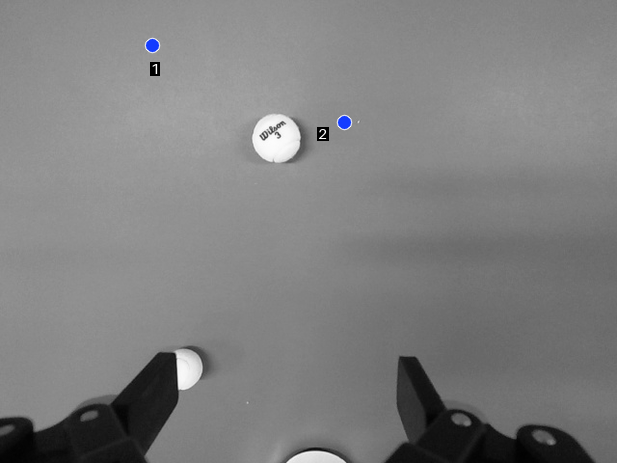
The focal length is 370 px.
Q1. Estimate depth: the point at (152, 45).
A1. 21.6 inches.

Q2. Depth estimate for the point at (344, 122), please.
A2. 22.1 inches.

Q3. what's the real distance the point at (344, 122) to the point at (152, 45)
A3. 12.1 inches.

